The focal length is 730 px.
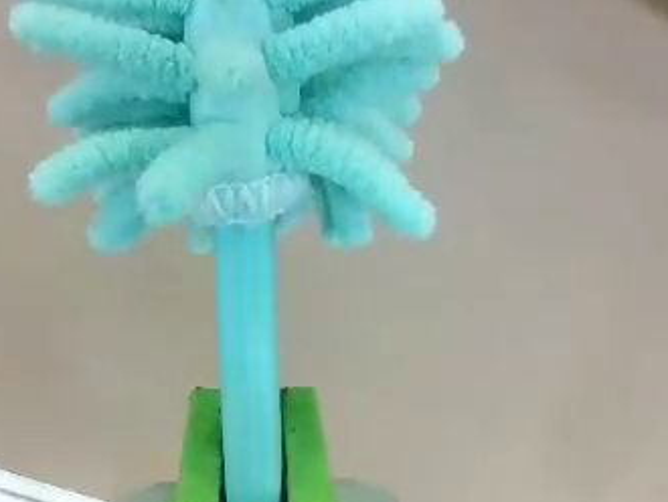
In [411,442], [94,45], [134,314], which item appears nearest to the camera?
[94,45]

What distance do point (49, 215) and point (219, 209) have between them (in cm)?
33.2

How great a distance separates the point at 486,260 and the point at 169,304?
0.20 meters

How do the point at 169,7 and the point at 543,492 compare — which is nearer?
the point at 169,7

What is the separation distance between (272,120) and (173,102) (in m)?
0.02

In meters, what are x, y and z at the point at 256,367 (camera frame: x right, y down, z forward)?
(-0.012, 0.018, 0.114)

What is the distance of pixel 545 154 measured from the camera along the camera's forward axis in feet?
1.52

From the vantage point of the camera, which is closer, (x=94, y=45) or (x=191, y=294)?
(x=94, y=45)

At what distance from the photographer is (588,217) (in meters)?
0.48

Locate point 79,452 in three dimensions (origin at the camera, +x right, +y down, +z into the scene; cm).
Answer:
(-16.0, 13.0, 43.7)

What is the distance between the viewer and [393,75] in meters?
0.11

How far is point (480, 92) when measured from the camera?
444mm

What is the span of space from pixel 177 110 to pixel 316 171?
2.3cm

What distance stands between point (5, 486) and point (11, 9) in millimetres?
415

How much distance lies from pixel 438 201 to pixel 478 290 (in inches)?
2.61

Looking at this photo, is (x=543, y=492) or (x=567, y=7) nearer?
(x=567, y=7)

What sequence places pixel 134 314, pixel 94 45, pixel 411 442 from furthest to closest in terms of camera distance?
pixel 411 442 > pixel 134 314 > pixel 94 45

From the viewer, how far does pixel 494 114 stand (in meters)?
0.45

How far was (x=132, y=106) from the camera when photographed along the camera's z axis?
10.7 cm

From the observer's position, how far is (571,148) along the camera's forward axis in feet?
1.53

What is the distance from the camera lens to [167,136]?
0.10m

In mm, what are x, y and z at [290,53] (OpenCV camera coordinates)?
(-6, -28, 101)

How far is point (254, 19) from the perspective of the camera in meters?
0.10
